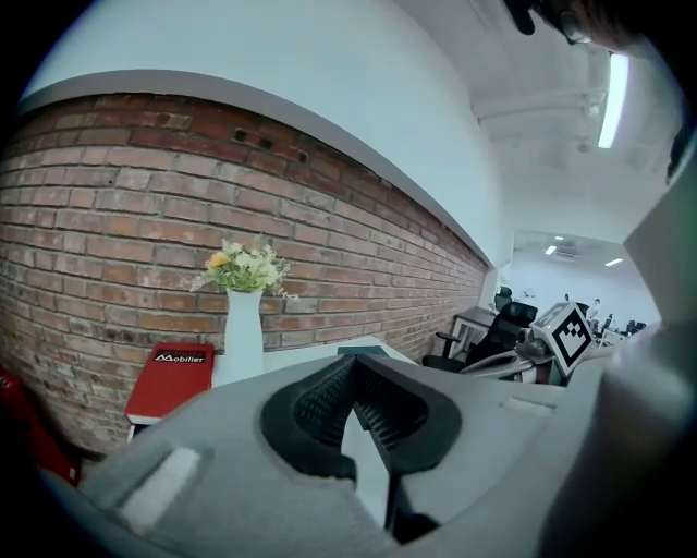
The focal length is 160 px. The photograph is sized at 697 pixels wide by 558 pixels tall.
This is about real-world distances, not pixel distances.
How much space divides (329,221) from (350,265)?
17.9 centimetres

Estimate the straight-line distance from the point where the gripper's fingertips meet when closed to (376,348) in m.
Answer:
0.460

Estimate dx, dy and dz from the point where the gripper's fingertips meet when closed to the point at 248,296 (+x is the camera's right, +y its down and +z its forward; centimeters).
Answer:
(-22.0, -0.7, 19.8)

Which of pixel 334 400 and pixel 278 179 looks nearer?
pixel 334 400

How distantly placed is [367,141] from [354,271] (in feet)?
1.469

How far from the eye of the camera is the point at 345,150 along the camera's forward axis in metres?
0.455

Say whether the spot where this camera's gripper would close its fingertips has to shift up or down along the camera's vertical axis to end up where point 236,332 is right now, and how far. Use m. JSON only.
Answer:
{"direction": "down", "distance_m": 0.073}

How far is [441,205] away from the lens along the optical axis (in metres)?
0.699

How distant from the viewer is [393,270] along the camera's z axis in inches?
30.80

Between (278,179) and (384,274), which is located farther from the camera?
(384,274)

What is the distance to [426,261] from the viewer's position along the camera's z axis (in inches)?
37.66

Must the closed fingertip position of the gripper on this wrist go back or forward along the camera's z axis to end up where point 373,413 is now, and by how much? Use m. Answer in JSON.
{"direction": "back", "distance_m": 0.033}

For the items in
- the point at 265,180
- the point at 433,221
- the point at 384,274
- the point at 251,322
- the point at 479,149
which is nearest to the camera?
the point at 251,322

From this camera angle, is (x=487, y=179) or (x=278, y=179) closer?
(x=278, y=179)

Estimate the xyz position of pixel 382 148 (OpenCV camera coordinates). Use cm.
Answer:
(9.9, -39.4, 43.6)

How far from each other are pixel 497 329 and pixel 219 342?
1.814 m

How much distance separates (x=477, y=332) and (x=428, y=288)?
227.4cm

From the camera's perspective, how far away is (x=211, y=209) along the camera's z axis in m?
0.331

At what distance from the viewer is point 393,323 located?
863mm

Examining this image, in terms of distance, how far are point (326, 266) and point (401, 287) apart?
0.458 m

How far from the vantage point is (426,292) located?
1.028m

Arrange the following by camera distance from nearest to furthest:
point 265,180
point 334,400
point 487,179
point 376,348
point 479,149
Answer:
1. point 334,400
2. point 265,180
3. point 376,348
4. point 479,149
5. point 487,179

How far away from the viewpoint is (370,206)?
630 mm

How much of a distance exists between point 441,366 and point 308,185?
53.67 inches

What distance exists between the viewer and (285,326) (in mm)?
507

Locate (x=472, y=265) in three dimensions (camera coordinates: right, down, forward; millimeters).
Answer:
(1376, -105, 1627)

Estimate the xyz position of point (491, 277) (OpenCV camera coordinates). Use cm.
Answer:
(233.4, 4.6, 224.6)
